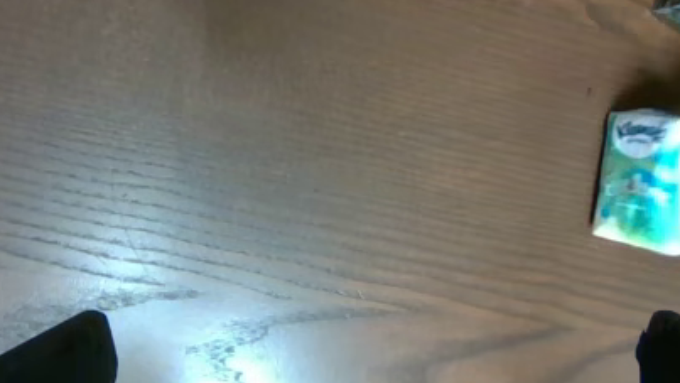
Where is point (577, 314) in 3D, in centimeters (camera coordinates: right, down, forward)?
(14.9, 7.7, 33.9)

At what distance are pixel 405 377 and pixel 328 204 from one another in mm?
113

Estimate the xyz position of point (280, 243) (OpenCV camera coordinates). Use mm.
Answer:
(-30, 27, 290)

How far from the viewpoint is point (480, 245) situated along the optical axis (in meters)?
0.315

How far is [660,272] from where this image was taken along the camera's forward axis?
347 millimetres

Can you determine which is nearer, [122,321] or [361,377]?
[122,321]

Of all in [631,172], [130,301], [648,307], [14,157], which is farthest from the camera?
[648,307]

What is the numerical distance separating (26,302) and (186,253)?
0.075 meters

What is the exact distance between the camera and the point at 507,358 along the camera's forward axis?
33.4 centimetres

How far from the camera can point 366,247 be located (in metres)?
0.301

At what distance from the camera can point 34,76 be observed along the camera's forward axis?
250mm

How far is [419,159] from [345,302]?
88 mm

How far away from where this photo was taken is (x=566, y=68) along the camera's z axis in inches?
11.95

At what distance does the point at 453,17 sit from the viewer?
0.932ft

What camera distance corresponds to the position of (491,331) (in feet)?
1.077

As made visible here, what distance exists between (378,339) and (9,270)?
0.188m

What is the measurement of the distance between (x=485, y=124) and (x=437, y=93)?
0.109 feet

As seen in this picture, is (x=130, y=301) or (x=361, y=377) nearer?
(x=130, y=301)

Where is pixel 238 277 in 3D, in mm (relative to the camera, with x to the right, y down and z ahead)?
(-51, 44, 289)

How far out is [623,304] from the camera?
0.345m

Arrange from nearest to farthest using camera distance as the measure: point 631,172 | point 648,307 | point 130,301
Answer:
point 130,301
point 631,172
point 648,307
